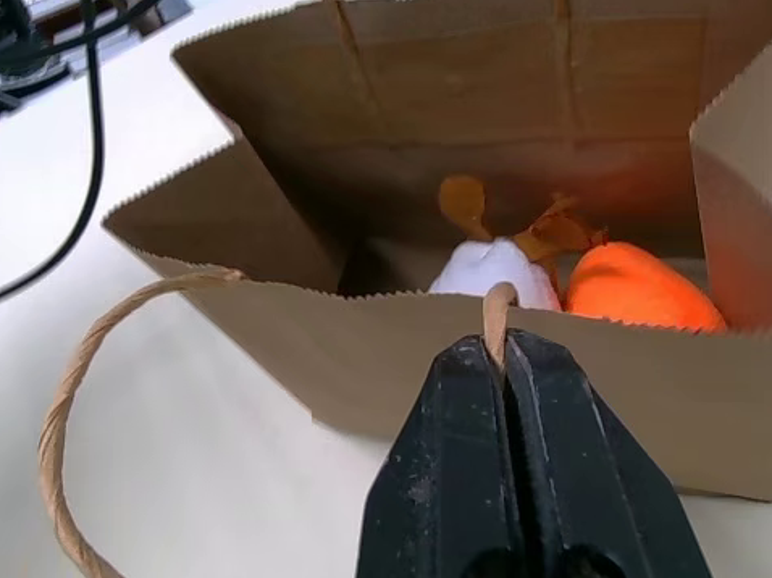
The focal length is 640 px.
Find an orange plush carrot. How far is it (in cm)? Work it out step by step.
Pixel: (625, 286)
Edges: (574, 273), (706, 298)
Size in pixels = √((706 - 574)² + (298 - 273)²) = 134 px
Actual size ≈ 5.2 cm
Depth = focal length · actual size / size in pixels = 640 · 5.2 / 134 = 24.8 cm
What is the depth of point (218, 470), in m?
0.302
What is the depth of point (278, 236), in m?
0.279
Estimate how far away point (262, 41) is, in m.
0.250
